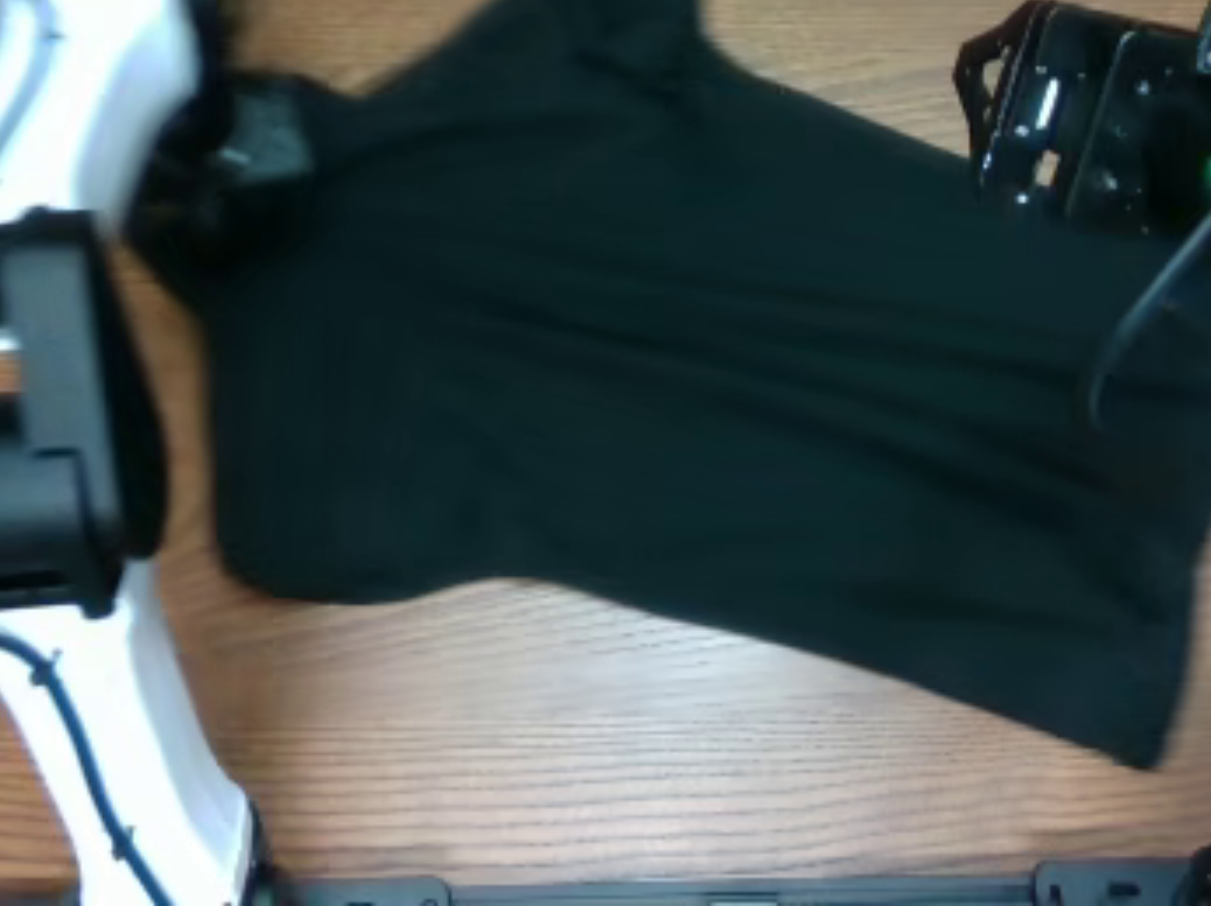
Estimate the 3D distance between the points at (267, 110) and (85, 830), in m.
0.383
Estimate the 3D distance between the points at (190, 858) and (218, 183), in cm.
34.7
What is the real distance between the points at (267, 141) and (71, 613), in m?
0.354
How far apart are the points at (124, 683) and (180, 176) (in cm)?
32.7
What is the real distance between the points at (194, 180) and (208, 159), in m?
0.027
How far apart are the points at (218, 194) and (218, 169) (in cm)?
2.1
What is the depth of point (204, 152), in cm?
80.1
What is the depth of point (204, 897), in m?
0.652
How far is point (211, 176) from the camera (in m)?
0.829
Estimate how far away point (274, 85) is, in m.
0.861
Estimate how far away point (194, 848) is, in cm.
64.2
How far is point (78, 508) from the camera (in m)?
0.519
